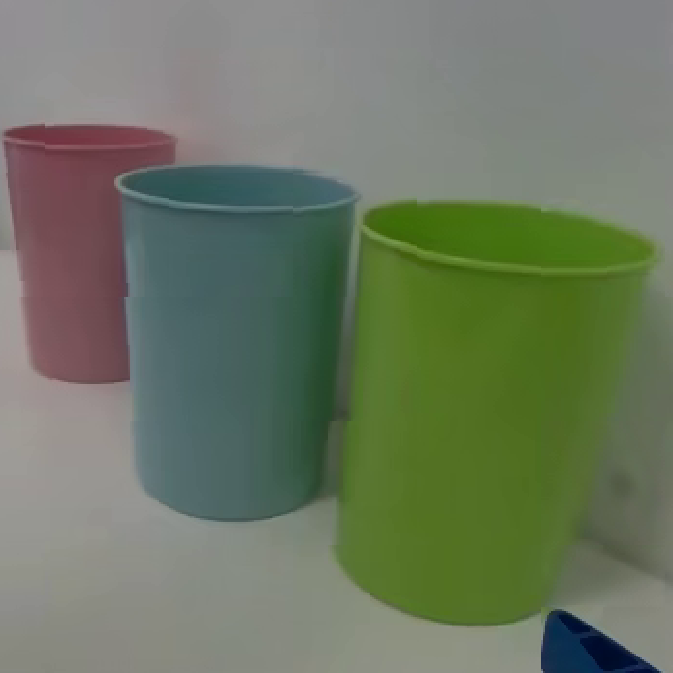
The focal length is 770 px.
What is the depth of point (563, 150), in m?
0.481
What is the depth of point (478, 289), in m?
0.363
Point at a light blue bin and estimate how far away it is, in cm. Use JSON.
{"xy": [233, 346], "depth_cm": 48.8}
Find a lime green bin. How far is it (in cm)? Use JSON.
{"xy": [487, 414], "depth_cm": 39.4}
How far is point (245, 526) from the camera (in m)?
0.545
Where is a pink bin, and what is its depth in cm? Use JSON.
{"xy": [80, 256], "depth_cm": 69.2}
